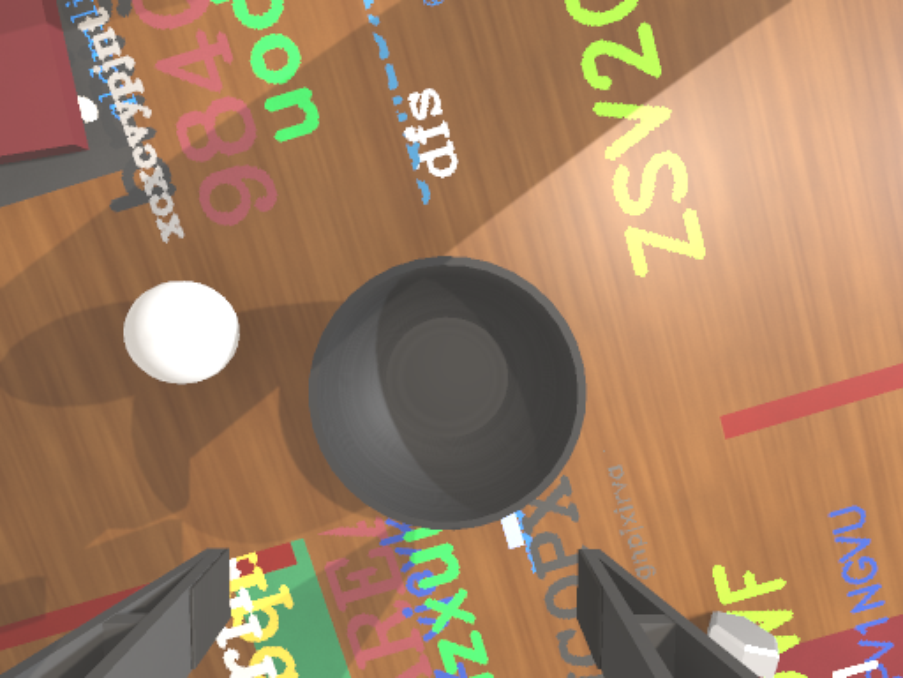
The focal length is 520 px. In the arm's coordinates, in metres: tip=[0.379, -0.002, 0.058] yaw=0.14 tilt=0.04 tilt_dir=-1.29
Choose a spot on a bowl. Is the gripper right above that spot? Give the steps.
Bowl: pixel (447, 392)
Going straight down, the gripper lands at: (420, 464)
Gap right in the image ≈ 0.011 m
Gap up in the image ≈ 0.028 m
Image right, in the arm's axes = (cos(yaw), sin(yaw)) = (cos(0.14), sin(0.14)) = (0.990, 0.140)
Image up, in the arm's axes = (-sin(yaw), cos(yaw)) = (-0.140, 0.990)
Move = gap right * image right + gap up * image up = 0.011 * (0.990, 0.140) + 0.028 * (-0.140, 0.990) = (0.007, 0.029) m
Goal = tip + move = (0.379, -0.002) + (0.007, 0.029) = (0.386, 0.027) m
Distance to move = sqrt(0.007^2 + 0.029^2) = 0.030 m
Lined up (within 0.02 m)? 0.030 >= 0.02, so no
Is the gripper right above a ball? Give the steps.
Ball: pixel (180, 332)
Going straight down, the gripper lands at: (420, 464)
Gap right in the image ≈ -0.081 m
Gap up in the image ≈ 0.055 m
Image right, in the arm's axes = (cos(yaw), sin(yaw)) = (cos(0.14), sin(0.14)) = (0.990, 0.140)
Image up, in the arm's axes = (-sin(yaw), cos(yaw)) = (-0.140, 0.990)
Move = gap right * image right + gap up * image up = -0.081 * (0.990, 0.140) + 0.055 * (-0.140, 0.990) = (-0.088, 0.043) m
Goal = tip + move = (0.379, -0.002) + (-0.088, 0.043) = (0.291, 0.041) m
Distance to move = sqrt((-0.088)^2 + 0.043^2) = 0.098 m
Lined up (within 0.02 m)? 0.098 >= 0.02, so no
